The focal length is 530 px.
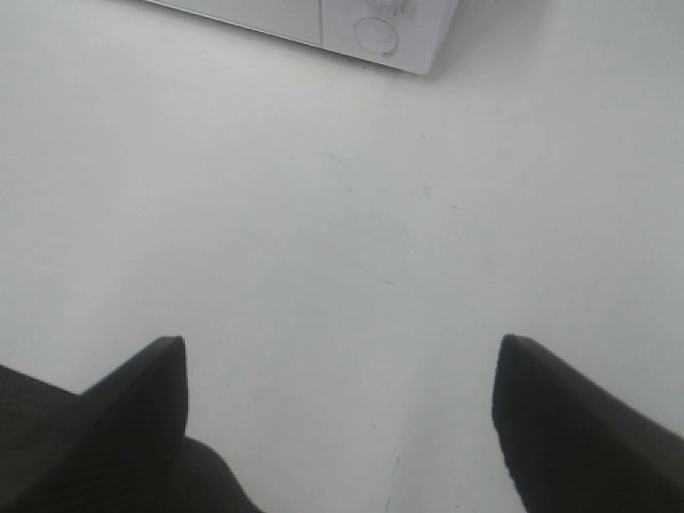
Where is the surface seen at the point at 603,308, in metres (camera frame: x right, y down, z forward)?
(0.180, 0.049, 0.371)

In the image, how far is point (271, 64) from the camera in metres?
0.461

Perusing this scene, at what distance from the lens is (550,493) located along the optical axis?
3.76 inches

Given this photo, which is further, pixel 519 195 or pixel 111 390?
pixel 519 195

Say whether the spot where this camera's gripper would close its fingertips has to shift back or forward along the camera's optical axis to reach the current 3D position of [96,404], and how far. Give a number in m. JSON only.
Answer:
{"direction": "back", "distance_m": 0.034}

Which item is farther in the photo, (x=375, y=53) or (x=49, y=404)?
(x=375, y=53)

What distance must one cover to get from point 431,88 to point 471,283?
0.174 meters

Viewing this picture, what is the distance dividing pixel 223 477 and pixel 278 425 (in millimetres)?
43

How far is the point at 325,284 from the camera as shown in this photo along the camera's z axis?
14.94 inches

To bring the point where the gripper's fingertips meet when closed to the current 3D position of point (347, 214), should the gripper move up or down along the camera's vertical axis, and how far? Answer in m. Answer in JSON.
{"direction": "up", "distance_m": 0.048}

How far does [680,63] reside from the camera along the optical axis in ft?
1.508

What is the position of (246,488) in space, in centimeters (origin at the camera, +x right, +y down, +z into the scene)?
(-5.8, 15.4, 32.9)

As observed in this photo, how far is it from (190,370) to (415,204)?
0.199 m

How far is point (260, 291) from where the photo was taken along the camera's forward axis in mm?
378

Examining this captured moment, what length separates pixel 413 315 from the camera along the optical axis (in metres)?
0.370

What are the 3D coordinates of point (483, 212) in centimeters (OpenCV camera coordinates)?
(10.7, -1.8, 40.2)

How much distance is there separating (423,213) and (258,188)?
0.421 feet

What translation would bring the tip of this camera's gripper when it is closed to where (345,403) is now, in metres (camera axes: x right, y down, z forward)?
(0.002, 0.077, 0.226)

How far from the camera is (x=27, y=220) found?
0.402 metres

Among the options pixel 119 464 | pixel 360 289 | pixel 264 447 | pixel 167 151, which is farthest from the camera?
pixel 167 151

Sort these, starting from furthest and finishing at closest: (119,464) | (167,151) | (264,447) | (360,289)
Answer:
(167,151), (360,289), (264,447), (119,464)

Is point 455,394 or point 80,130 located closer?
point 455,394

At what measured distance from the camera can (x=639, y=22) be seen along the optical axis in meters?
0.478

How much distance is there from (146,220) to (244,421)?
0.541 feet

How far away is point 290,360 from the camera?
35.9cm

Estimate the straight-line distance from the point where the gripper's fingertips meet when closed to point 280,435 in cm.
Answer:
24.2

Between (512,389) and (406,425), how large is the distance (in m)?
0.247
